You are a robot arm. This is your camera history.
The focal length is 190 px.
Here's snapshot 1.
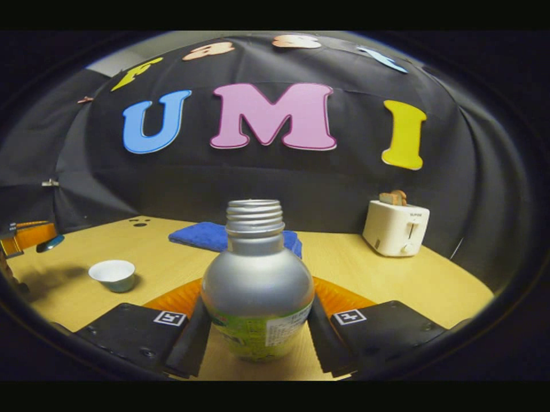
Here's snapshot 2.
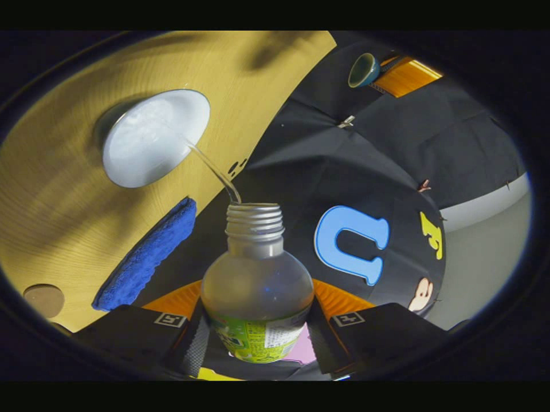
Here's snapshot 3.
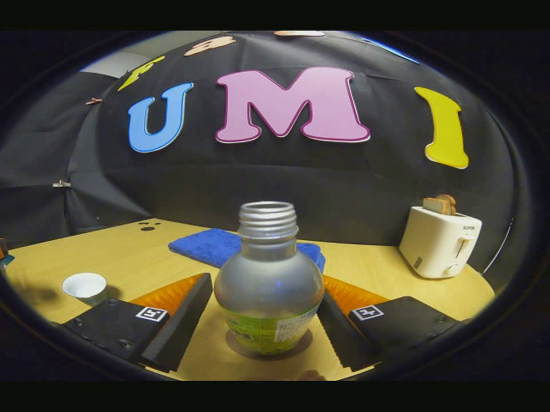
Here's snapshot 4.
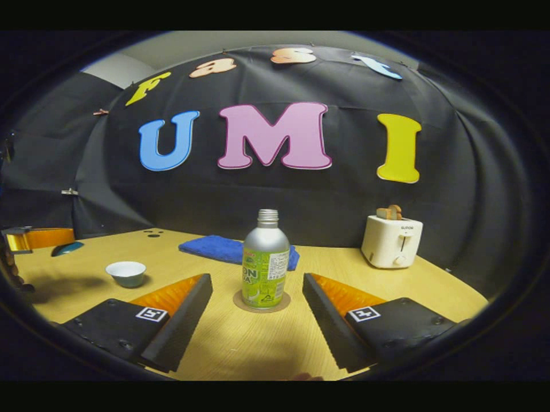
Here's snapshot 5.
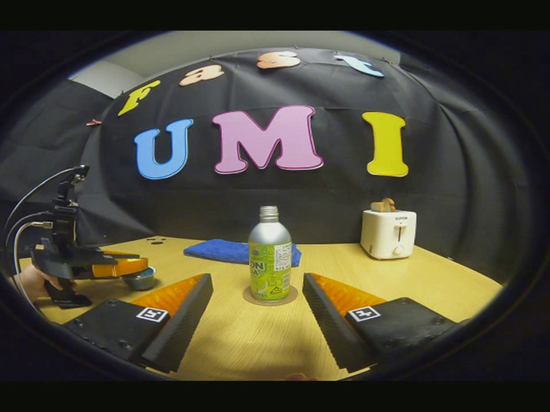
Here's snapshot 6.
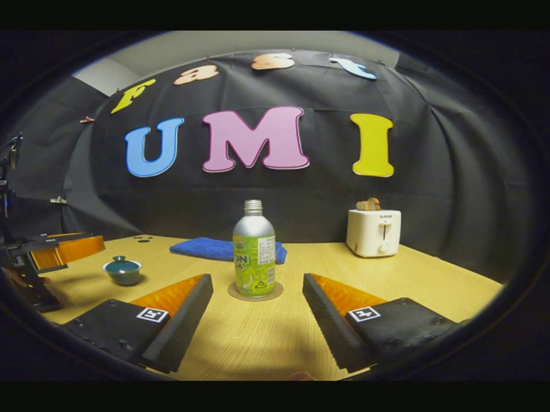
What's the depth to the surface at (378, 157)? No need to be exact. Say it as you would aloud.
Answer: twenty-one inches
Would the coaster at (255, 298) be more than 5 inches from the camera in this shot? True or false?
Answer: true
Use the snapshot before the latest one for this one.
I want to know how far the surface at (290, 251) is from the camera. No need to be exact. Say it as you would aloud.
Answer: ten inches
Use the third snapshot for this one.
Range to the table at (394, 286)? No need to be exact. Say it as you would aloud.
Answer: ten inches
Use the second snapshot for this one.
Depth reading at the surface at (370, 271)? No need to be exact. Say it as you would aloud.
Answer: twenty-one inches
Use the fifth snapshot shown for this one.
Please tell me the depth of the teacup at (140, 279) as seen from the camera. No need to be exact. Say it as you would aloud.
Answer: nine inches
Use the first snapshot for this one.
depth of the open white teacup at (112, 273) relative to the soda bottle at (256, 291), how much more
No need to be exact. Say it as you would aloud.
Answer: four inches
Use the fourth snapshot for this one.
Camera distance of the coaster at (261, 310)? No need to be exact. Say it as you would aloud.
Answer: ten inches
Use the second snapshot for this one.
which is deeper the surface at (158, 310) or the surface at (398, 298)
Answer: the surface at (398, 298)
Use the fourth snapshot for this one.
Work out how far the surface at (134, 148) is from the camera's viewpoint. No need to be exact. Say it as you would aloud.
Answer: twenty-five inches
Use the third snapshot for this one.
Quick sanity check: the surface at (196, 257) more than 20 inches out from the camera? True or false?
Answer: false
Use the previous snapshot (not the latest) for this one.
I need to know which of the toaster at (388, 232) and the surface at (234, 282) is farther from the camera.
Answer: the toaster at (388, 232)
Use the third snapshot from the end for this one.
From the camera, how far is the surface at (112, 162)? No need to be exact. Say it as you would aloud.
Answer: twenty-six inches
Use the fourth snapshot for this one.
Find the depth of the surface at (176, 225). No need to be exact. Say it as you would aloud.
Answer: twenty-eight inches
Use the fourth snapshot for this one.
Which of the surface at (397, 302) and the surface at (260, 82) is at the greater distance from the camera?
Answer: the surface at (260, 82)
